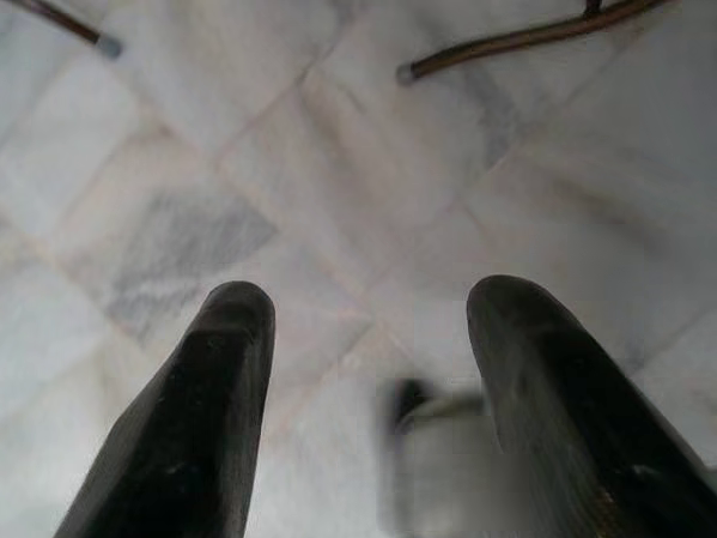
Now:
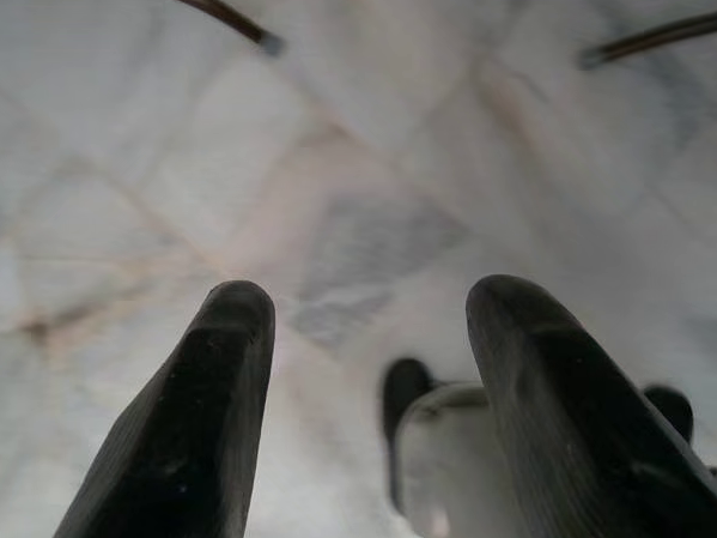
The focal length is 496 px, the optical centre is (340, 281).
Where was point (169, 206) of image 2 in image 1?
[3, 193]
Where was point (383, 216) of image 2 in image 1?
[200, 214]
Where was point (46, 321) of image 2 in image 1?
out of view
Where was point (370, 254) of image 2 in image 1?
[185, 250]
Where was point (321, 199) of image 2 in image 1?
[144, 194]
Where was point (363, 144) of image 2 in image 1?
[187, 144]
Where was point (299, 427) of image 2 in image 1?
[105, 411]
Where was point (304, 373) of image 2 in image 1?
[114, 359]
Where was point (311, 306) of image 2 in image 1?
[126, 295]
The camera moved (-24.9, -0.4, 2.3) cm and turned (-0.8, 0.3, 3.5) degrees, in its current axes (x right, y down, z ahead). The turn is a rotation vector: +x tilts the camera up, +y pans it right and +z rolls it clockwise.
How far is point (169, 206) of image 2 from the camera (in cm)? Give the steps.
Match in image 1: (3, 193)
Lens distortion: small
Corrected for the turn = (3, 193) rotated by (0.8, -0.3, -3.5) degrees = (-7, 206)
Shift in x = -7 - 169 = -176 px
Pixels from centre = -7 - 340 = -347 px
Depth = (focal length * move right - pixels from centre * move ahead) / shift = (496 * (-24.9) - (-347) * 2.3) / (-176) = (-12350.4 - (-798.1)) / (-176) = -11552.3 / (-176) = 65.6 cm
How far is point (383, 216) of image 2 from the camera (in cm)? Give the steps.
Match in image 1: (200, 214)
Lens distortion: small
Corrected for the turn = (200, 214) rotated by (0.8, -0.3, -3.5) degrees = (193, 216)
Shift in x = 193 - 383 = -190 px
Pixels from centre = 193 - 340 = -147 px
Depth = (focal length * move right - pixels from centre * move ahead) / shift = (496 * (-24.9) - (-147) * 2.3) / (-190) = (-12350.4 - (-338.1)) / (-190) = -12012.3 / (-190) = 63.2 cm
